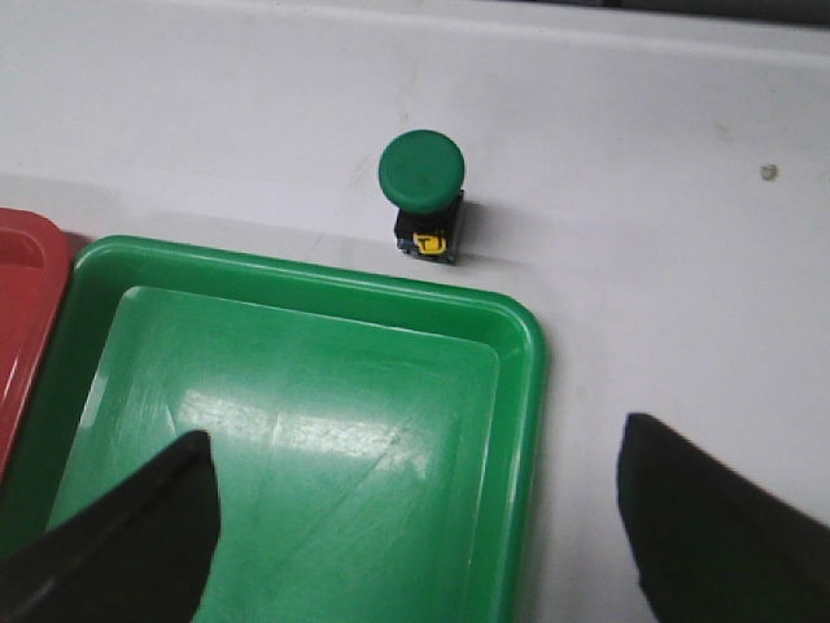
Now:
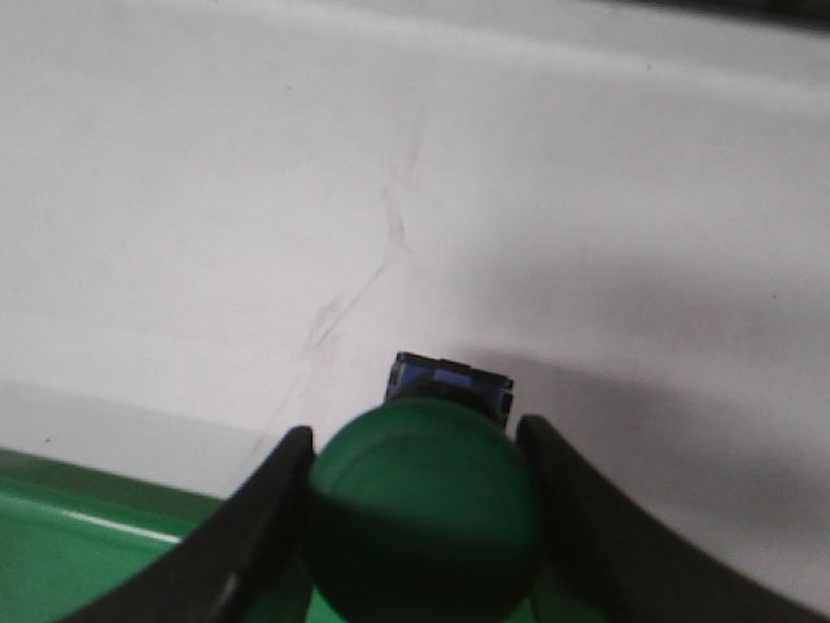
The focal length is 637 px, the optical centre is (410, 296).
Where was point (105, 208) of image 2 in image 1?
[233, 114]
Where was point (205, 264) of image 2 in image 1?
[290, 141]
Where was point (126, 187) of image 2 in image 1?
[246, 103]
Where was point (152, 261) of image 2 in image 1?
[259, 141]
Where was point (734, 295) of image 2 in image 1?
[598, 143]
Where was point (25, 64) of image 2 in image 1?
[190, 42]
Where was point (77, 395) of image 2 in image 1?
[210, 215]
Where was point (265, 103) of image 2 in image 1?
[328, 56]
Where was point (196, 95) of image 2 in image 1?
[289, 54]
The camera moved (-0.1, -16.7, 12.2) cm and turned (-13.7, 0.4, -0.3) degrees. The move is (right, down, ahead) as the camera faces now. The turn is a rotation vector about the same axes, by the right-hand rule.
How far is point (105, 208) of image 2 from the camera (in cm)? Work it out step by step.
Same point in image 1: (233, 114)
Lens distortion: small
Without the rotation = (233, 114) rotated by (13.7, -0.4, 0.3) degrees = (210, -68)
Disparity in y = -68 - 208 = -276 px
Pixels from centre = -68 - 296 = -364 px
Depth = (focal length · move down - pixels from centre · move ahead) / disparity = (637 · (-16.7) - (-364) · 12.2) / (-276) = (-10637.9 - (-4440.8)) / (-276) = -6197.1 / (-276) = 22.5 cm
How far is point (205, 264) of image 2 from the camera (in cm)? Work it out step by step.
Same point in image 1: (290, 141)
Lens distortion: small
Without the rotation = (290, 141) rotated by (13.7, -0.4, 0.3) degrees = (275, -35)
Disparity in y = -35 - 264 = -299 px
Pixels from centre = -35 - 296 = -331 px
Depth = (focal length · move down - pixels from centre · move ahead) / disparity = (637 · (-16.7) - (-331) · 12.2) / (-299) = (-10637.9 - (-4038.2)) / (-299) = -6599.7 / (-299) = 22.1 cm
